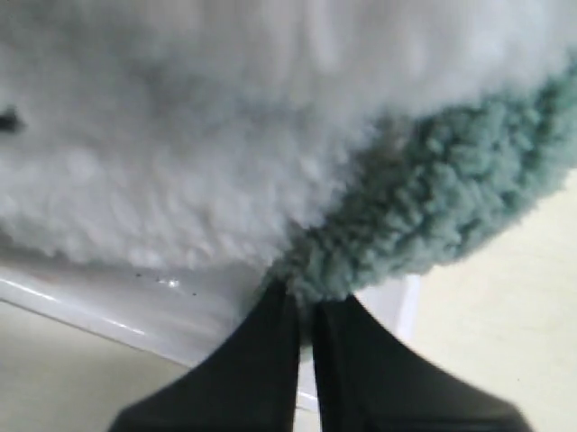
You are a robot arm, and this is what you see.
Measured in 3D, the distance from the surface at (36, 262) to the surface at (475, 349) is 0.182 m.
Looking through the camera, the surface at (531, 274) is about 0.234 m away.
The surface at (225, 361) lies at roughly 0.073 m from the camera.
